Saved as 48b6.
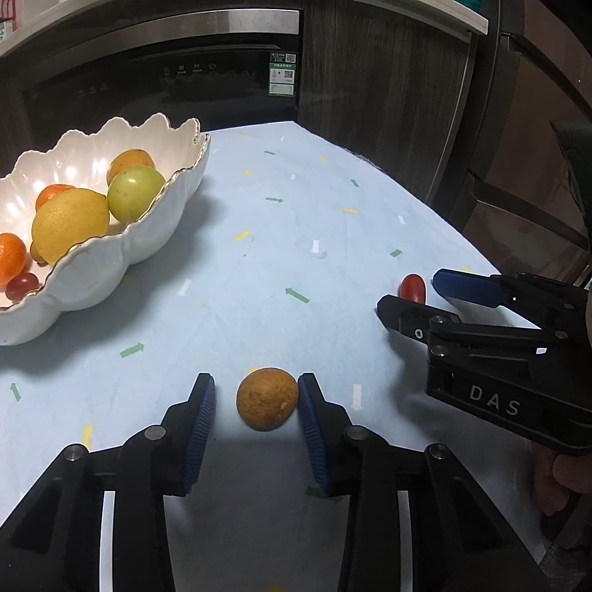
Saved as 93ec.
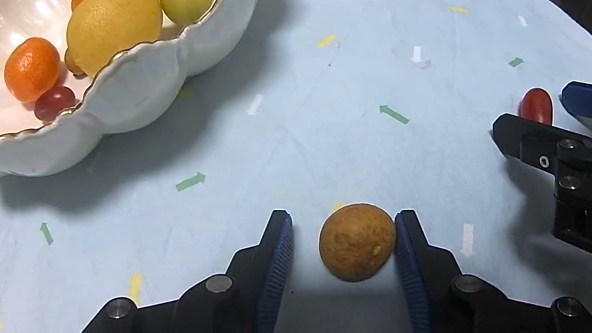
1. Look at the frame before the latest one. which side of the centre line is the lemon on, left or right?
left
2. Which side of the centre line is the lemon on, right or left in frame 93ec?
left
